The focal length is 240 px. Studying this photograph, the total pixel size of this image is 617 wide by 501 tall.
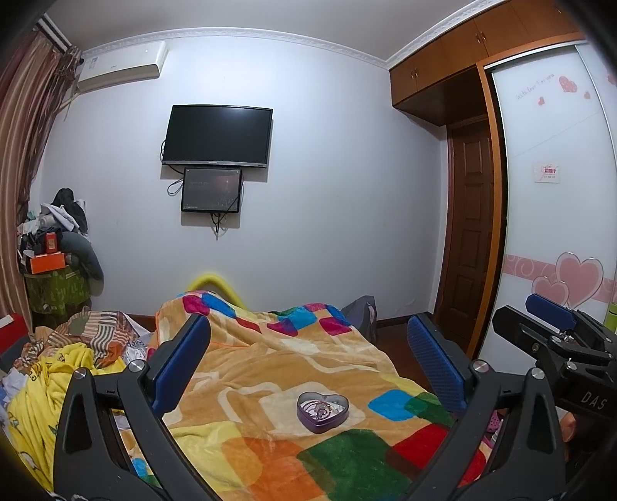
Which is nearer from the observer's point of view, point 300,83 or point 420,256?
point 300,83

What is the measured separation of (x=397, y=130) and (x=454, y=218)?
981 mm

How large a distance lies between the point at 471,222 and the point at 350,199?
113.7cm

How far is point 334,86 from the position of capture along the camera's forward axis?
1.609 meters

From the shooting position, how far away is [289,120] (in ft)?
5.101

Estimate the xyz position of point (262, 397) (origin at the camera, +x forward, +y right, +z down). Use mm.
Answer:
(427, -100, 317)

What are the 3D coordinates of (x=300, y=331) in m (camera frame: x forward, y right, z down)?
(0.923, -0.033, 0.336)

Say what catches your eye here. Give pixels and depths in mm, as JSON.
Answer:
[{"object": "blanket", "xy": [270, 366], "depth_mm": 512}]

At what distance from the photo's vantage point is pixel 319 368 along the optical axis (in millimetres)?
538

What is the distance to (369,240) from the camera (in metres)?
1.882

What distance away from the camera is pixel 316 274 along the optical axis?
1.782 metres

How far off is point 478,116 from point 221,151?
2.165 m

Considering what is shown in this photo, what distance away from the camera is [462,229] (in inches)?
72.86

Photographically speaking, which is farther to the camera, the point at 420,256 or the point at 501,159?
the point at 420,256

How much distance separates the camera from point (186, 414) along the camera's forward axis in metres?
0.337

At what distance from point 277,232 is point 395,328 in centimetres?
139.4

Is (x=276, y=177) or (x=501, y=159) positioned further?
(x=276, y=177)

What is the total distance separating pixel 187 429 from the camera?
28.1cm
